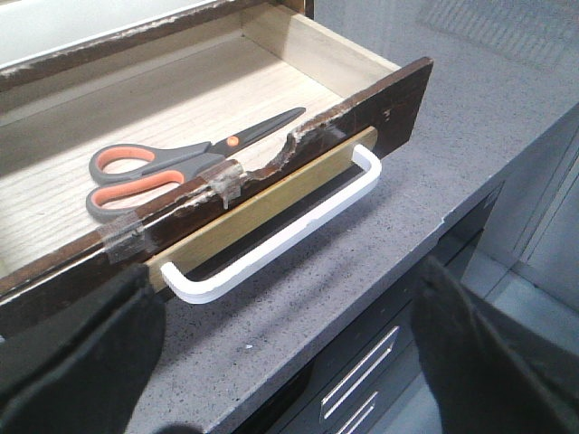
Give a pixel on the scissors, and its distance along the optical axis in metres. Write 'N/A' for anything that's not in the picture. 173,167, 0.330 m
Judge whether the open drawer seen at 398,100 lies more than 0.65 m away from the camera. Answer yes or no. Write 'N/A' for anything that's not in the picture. no
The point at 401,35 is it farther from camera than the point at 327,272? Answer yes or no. yes
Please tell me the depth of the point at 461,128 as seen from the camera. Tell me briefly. Relative to the camera, the point at 461,128 sits at a depth of 0.565 m.
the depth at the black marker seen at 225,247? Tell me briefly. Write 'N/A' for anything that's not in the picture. N/A
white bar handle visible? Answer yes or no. yes
